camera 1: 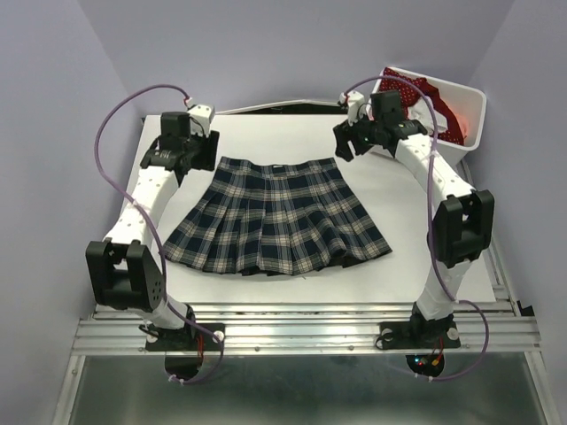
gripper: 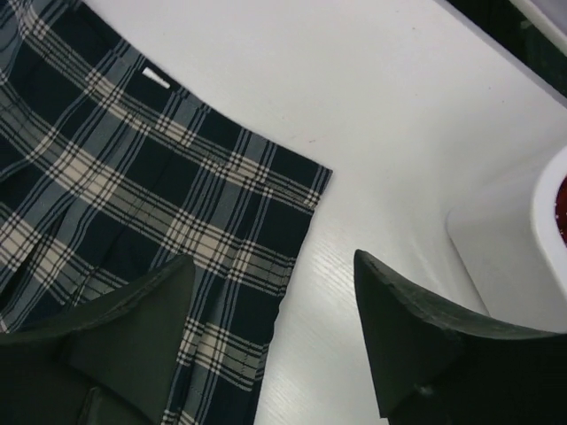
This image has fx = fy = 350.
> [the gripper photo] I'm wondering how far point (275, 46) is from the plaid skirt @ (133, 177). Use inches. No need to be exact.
Approx. 7 inches
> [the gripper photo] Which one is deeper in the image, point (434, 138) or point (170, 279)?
Point (434, 138)
